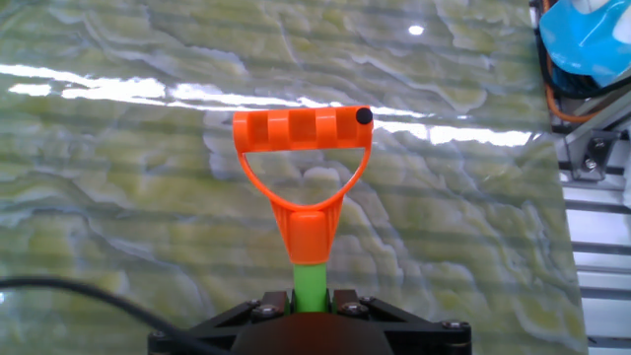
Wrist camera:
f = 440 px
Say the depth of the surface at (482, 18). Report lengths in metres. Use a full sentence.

The surface at (482, 18) sits 0.489 metres from the camera.

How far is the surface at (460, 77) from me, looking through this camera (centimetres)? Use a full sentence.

The surface at (460, 77) has a depth from the camera of 45.4 centimetres.

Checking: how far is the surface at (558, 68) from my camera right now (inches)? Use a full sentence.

Along the camera's viewing axis, the surface at (558, 68) is 18.1 inches out.

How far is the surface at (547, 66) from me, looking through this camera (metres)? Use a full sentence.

The surface at (547, 66) appears at a camera distance of 0.466 metres.

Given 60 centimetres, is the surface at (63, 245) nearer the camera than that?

yes

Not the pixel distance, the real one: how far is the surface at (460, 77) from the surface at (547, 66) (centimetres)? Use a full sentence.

The real-world distance between the surface at (460, 77) and the surface at (547, 66) is approximately 9.6 centimetres.

